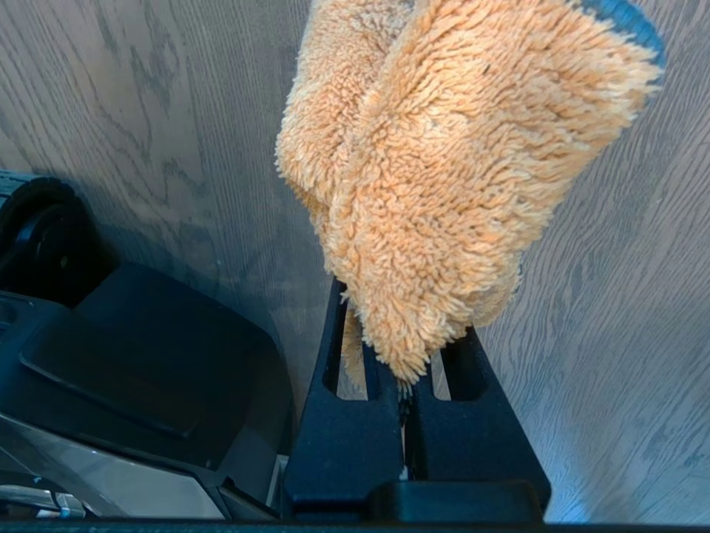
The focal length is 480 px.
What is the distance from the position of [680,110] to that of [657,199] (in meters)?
0.08

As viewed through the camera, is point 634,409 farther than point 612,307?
Yes

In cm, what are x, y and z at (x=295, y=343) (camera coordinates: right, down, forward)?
(-7.2, 9.2, 56.7)

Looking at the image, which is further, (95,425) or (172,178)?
(172,178)

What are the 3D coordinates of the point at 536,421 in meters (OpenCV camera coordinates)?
(0.233, 0.200, 0.615)

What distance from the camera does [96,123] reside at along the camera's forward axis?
402mm

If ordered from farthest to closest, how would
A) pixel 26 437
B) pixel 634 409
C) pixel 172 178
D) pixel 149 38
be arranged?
pixel 634 409 > pixel 172 178 > pixel 149 38 > pixel 26 437

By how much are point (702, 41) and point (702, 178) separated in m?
0.11

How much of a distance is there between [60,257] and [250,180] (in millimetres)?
190

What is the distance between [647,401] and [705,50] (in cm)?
40.6

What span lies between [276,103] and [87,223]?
0.794ft

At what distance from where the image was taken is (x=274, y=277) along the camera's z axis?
0.50m

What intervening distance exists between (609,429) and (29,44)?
732 millimetres

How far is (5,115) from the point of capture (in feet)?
1.33

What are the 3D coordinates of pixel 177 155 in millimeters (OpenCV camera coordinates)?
(-157, -97, 414)

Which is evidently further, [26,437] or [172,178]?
[172,178]

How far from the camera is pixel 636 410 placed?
0.57 metres

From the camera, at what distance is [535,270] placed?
45.4 centimetres

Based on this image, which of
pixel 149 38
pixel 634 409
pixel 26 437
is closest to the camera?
pixel 26 437

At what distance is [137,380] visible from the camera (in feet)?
1.10

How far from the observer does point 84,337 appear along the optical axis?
32.1 centimetres

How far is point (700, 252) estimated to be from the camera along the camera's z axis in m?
0.42

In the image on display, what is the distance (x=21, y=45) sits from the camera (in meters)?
0.36
